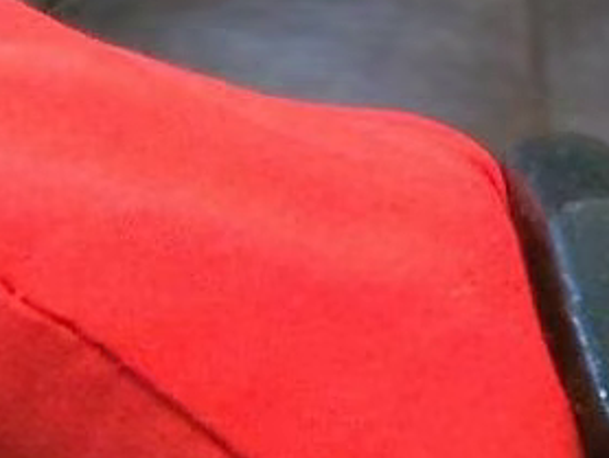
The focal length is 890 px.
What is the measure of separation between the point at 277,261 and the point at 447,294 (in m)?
0.01

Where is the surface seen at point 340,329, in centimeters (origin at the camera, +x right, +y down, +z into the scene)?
(0.2, 0.6, 5.6)

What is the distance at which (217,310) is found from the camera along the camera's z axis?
0.184 feet

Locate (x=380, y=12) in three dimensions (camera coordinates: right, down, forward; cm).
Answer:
(6.9, -19.7, 79.1)

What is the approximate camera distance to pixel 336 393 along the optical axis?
0.05 m

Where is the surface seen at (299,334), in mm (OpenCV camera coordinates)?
(0, 6, 56)

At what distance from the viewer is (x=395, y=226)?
0.06 meters

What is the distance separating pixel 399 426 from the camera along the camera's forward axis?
54 mm

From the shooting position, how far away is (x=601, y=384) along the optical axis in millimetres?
56

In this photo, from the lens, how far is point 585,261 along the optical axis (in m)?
0.06

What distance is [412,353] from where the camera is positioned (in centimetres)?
5.6

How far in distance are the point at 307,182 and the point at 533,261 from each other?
0.059ft

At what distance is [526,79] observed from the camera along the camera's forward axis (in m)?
0.71

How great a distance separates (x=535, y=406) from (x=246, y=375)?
0.02m

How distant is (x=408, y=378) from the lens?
55mm
